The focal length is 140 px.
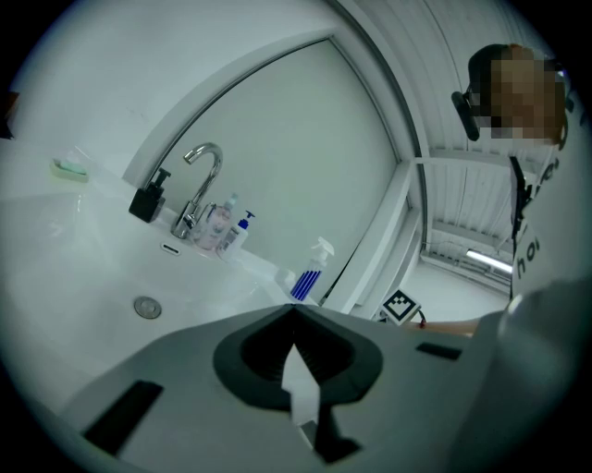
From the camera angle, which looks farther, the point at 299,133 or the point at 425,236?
the point at 425,236

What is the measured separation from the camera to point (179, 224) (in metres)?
0.327

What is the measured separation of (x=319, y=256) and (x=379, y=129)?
152.4 centimetres

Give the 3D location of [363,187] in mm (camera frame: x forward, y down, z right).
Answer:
(1156, -431, 631)

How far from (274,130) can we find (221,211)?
0.541m

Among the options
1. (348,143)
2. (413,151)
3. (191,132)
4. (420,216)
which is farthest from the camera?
(420,216)

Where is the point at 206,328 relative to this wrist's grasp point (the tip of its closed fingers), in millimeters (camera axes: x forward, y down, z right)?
(-51, -3, -55)

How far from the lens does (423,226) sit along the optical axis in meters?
2.303

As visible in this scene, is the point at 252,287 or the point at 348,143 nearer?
the point at 252,287

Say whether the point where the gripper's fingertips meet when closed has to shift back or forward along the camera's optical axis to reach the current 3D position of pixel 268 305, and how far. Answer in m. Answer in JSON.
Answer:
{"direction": "forward", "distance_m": 0.278}

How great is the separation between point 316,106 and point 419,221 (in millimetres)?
2740

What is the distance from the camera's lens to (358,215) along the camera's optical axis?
1.220 meters

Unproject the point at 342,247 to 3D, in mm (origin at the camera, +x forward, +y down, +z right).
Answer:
(1214, 115, 434)

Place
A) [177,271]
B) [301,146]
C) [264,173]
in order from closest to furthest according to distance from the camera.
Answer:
1. [177,271]
2. [264,173]
3. [301,146]

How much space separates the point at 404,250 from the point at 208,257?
2460mm

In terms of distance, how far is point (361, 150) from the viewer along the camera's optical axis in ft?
3.326

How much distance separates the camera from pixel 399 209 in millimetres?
1335

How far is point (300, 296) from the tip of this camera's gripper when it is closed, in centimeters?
40.5

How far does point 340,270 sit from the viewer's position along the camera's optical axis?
4.323 feet

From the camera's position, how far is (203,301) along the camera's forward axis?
34.5cm

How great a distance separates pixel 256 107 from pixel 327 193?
676 mm

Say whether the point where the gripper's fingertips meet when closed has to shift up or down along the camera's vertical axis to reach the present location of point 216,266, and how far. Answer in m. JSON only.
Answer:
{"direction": "down", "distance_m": 0.042}

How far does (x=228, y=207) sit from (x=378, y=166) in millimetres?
1478

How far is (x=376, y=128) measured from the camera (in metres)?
1.073

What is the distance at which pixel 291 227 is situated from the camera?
855 millimetres

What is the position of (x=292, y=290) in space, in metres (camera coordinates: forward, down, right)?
(0.491, 0.207, -0.006)

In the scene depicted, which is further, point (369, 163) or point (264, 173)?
point (369, 163)
